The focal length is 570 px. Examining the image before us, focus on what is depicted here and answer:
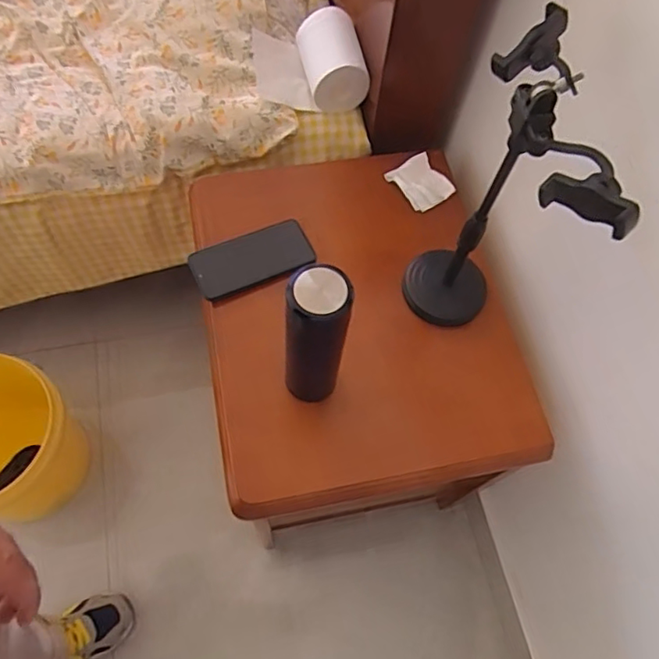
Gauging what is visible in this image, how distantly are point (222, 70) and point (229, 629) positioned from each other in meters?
0.953

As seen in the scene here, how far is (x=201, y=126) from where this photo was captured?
81.8cm

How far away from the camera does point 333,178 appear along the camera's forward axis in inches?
33.18

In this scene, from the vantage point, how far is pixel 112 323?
1.199 m

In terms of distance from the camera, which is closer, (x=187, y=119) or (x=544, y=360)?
(x=187, y=119)

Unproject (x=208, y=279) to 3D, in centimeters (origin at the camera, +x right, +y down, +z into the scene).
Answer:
(-15.8, -6.4, 73.5)

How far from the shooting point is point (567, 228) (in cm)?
90.9

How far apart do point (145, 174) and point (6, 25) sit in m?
0.326

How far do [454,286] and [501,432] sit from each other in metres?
0.192

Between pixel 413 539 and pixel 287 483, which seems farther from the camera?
pixel 413 539

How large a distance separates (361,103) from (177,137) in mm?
279

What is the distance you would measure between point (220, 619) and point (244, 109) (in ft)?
2.901

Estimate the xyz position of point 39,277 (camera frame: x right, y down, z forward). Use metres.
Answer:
(-0.512, -0.091, 0.993)

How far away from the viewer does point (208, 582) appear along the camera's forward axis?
1068 millimetres

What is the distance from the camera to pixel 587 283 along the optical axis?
95.9 centimetres

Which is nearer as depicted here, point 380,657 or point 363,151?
point 363,151

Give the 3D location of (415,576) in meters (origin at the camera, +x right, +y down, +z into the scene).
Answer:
(0.163, 0.467, 1.076)

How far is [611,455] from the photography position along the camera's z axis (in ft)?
3.441

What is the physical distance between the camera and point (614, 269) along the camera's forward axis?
93.5 centimetres

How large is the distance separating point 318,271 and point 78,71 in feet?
2.049

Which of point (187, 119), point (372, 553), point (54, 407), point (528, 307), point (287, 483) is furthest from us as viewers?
point (372, 553)

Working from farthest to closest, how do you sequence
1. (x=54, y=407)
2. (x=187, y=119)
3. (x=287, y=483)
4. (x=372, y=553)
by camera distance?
(x=372, y=553)
(x=54, y=407)
(x=187, y=119)
(x=287, y=483)

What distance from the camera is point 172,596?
3.436ft
